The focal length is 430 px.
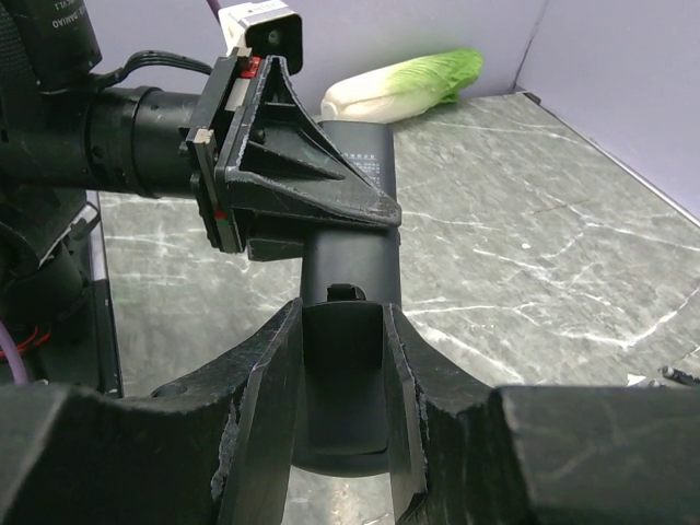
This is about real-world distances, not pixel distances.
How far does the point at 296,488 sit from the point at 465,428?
302 millimetres

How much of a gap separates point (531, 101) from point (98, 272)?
73.7cm

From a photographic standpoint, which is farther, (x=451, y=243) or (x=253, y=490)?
(x=451, y=243)

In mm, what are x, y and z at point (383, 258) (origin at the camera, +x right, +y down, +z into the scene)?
(12, -1, 201)

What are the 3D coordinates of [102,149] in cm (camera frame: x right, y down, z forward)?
(-12.9, -5.6, 21.4)

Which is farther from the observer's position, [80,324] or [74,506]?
[80,324]

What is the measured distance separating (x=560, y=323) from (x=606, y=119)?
44.0 cm

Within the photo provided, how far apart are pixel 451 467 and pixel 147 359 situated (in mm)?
358

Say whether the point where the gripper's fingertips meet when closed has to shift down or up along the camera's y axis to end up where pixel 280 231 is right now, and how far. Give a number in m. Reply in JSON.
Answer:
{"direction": "up", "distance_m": 0.033}

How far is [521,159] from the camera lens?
2.087 feet

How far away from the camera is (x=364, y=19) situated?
1.998 feet

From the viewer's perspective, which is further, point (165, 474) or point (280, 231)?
point (280, 231)

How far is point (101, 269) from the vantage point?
1.306 feet

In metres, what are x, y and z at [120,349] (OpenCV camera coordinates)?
(-0.194, 0.073, 0.350)

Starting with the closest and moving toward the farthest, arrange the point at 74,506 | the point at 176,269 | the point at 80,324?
the point at 74,506 < the point at 80,324 < the point at 176,269

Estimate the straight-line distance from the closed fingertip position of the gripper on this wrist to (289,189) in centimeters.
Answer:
7.2

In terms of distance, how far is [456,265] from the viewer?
1.532 feet

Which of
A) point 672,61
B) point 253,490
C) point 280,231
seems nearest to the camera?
point 253,490

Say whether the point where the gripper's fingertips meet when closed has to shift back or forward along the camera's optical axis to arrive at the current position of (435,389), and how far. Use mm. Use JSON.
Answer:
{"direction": "back", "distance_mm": 74}

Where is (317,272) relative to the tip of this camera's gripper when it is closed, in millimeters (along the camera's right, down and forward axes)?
(-13, -13, 43)

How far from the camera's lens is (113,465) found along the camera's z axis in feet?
0.122

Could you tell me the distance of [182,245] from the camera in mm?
434

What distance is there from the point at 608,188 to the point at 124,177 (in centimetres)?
62.4

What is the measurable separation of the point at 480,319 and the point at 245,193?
0.299 meters

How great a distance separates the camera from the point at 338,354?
0.482 feet

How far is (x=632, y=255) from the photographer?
1.707ft

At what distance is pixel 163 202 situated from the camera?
0.471 metres
